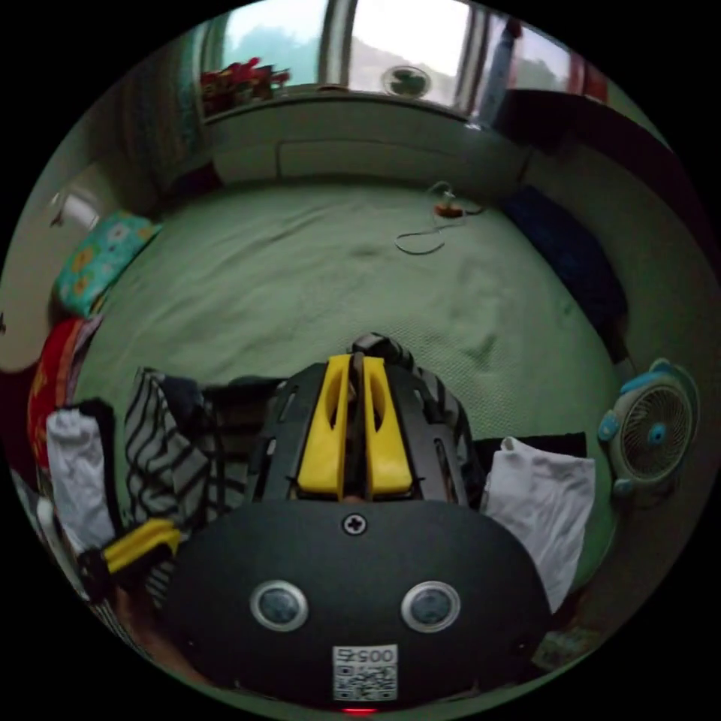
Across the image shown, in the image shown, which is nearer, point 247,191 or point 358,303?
point 358,303

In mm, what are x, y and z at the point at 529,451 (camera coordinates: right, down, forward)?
(219, 115, 208)

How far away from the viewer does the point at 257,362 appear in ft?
1.112

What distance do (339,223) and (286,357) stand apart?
499mm

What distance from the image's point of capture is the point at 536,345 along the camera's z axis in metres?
0.399

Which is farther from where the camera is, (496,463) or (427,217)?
(427,217)

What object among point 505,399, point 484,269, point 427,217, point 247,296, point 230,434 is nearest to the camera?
point 230,434

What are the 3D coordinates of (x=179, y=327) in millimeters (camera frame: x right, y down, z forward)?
(-409, -80, 362)

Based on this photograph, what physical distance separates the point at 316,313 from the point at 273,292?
0.122 meters

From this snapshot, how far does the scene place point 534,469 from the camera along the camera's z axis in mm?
199

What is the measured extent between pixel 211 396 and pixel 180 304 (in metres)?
0.308

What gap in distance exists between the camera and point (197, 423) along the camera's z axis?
264 millimetres

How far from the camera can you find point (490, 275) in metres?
0.504

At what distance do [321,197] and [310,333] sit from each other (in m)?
0.704

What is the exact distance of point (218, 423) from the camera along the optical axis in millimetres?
272

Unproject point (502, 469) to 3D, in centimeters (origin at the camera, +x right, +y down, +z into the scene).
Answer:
(17.8, 13.3, 21.1)

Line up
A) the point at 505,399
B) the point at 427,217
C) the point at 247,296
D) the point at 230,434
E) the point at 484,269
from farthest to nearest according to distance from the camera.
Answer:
1. the point at 427,217
2. the point at 484,269
3. the point at 247,296
4. the point at 505,399
5. the point at 230,434

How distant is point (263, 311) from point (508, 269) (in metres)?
0.709

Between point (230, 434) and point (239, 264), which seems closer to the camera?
point (230, 434)

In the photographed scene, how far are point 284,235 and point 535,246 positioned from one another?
1019mm

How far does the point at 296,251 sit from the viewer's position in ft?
1.637

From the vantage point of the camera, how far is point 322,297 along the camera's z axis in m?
0.421

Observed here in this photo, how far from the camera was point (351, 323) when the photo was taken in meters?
0.390
